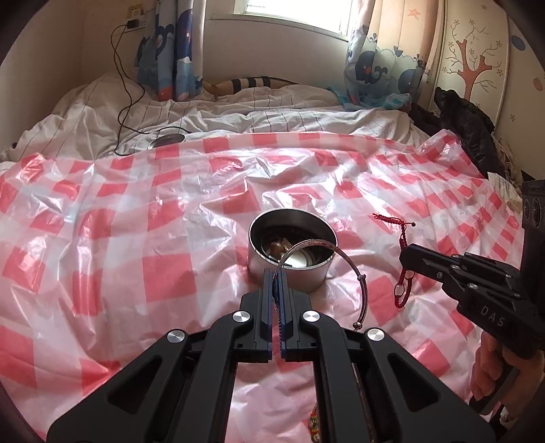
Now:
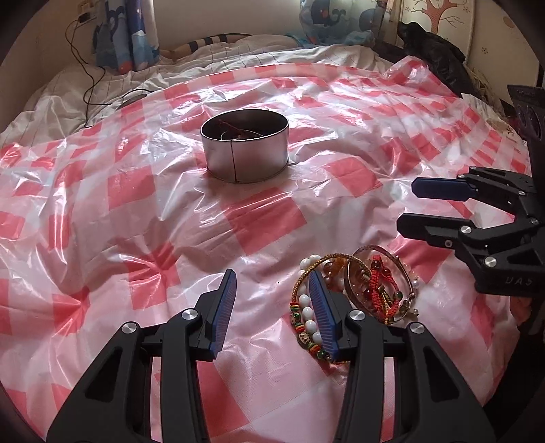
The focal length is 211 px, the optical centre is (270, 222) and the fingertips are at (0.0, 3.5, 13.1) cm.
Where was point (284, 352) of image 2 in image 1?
out of view
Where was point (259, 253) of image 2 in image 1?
[292, 372]
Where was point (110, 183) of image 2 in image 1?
[146, 265]
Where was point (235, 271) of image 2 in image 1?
[269, 385]
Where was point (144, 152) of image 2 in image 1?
[183, 233]
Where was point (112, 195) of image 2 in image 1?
[149, 283]
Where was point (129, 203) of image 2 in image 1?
[167, 300]
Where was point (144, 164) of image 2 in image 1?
[183, 251]
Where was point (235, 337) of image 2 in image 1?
[266, 433]
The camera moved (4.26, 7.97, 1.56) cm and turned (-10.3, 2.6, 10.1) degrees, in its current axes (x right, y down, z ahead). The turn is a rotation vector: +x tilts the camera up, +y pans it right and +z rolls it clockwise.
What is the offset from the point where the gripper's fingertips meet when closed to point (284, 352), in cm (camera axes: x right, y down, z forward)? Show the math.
Match in image 1: out of view, so can't triangulate
Depth ≈ 11.4 cm
Right of the camera ≈ 0.9 cm
Down from the camera ≈ 8.2 cm
From the fingertips = (right, down, depth) − fingertips = (0.9, 8.2, 11.4) − (0.0, 3.5, 13.1) = (0.9, 4.7, -1.7) cm
If I closed now, would that point be between the fingertips? no
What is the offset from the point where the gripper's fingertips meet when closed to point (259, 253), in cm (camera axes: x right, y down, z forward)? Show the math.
Match in image 1: (292, 372)
Lens distortion: too large to triangulate
Depth ≈ 16.3 cm
Right of the camera = (x − centre x) × depth ÷ focal length = (259 − 270) × 16.3 ÷ 211 = -0.8 cm
Down from the camera = (y − centre y) × depth ÷ focal length = (253 − 222) × 16.3 ÷ 211 = 2.4 cm
From the fingertips = (right, down, depth) − fingertips = (-0.8, 2.4, 16.3) − (0.0, 3.5, 13.1) = (-0.8, -1.1, 3.2) cm
If I closed now, would that point be between the fingertips? no
